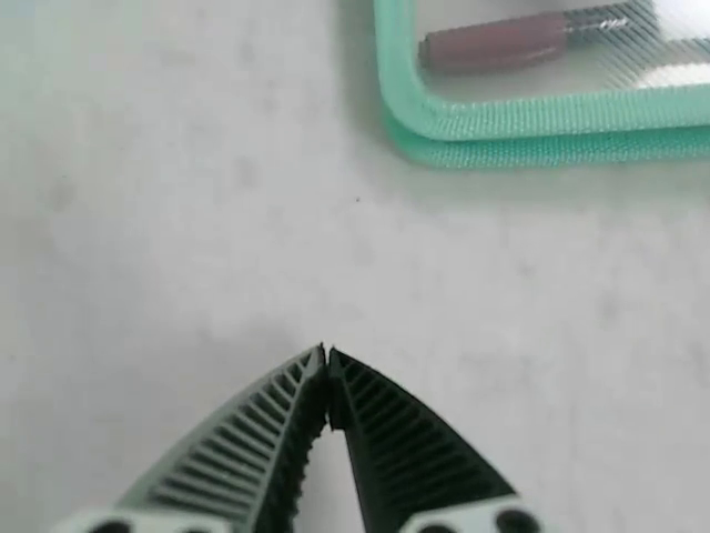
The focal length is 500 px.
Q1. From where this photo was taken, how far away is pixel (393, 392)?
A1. It's 114 mm away.

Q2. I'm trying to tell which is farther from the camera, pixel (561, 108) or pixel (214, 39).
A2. Pixel (214, 39) lies farther out.

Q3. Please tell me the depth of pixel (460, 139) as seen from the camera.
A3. Close to 180 mm.

